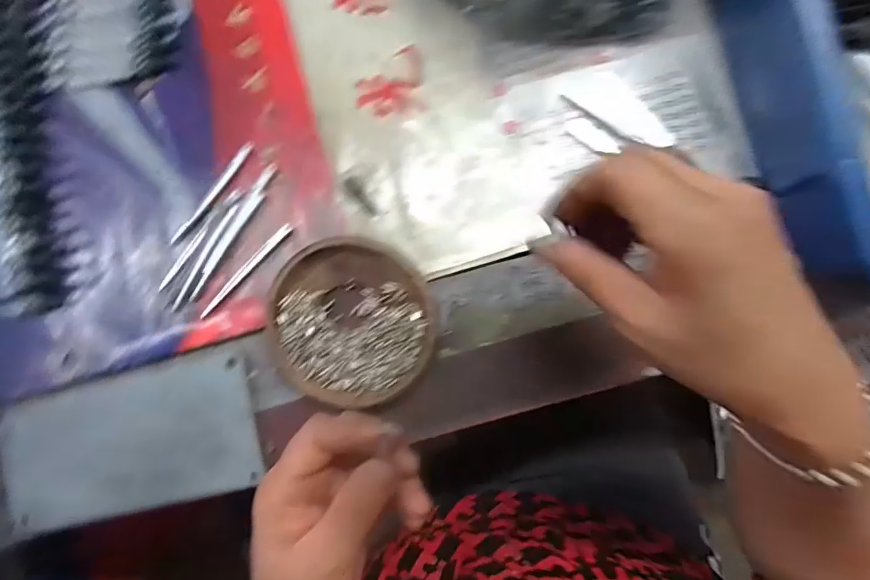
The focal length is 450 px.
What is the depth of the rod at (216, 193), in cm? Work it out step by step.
Edge pixels: (252, 144), (175, 245)
Physical span ≈ 9.5 cm
Span in the image = √((252 − 175)² + (245 − 144)²) = 127 px
Depth = focal length × physical span / span in the image = 450 × 9.5 / 127 = 33.7 cm
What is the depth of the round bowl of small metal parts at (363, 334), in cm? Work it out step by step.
Edge pixels: (352, 236), (352, 410)
Physical span ≈ 12.0 cm
Span in the image = 410 − 236 = 174 px
Depth = focal length × physical span / span in the image = 450 × 12.0 / 174 = 31.0 cm
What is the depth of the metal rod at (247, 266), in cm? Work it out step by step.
Edge pixels: (200, 317), (291, 225)
Physical span ≈ 9.6 cm
Span in the image = √((291 − 200)² + (317 − 225)²) = 129 px
Depth = focal length × physical span / span in the image = 450 × 9.6 / 129 = 33.5 cm
